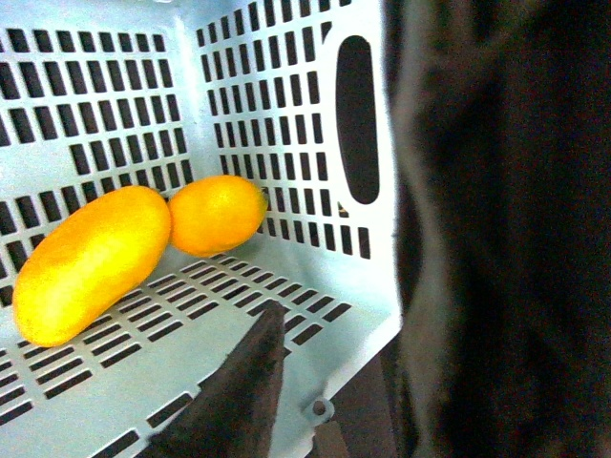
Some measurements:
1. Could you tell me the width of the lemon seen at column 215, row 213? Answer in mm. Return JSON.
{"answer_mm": 79}
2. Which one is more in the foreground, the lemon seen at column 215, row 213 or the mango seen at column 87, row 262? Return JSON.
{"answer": "mango"}
